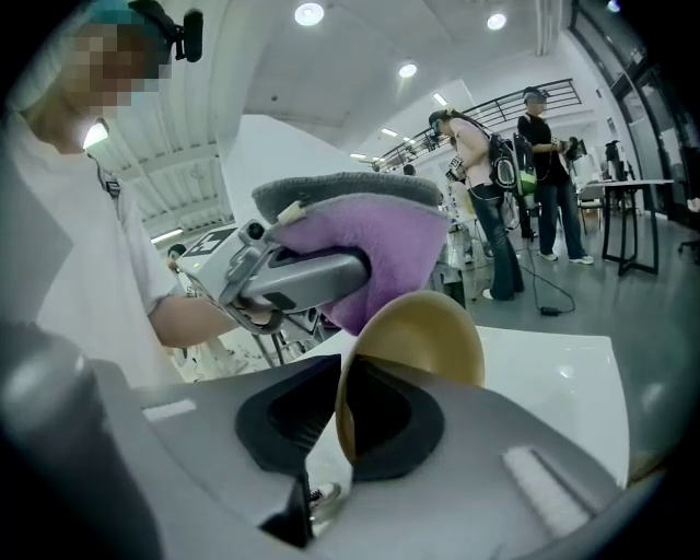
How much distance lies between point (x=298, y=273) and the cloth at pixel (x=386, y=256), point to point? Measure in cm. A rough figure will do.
6 centimeters
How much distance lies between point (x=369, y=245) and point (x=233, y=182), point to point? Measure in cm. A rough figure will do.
198 centimeters
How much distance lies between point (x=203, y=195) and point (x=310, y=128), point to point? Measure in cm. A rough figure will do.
496 centimeters
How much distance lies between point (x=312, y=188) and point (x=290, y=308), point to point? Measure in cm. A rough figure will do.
9 centimeters
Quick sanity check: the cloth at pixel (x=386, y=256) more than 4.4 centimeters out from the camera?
Yes
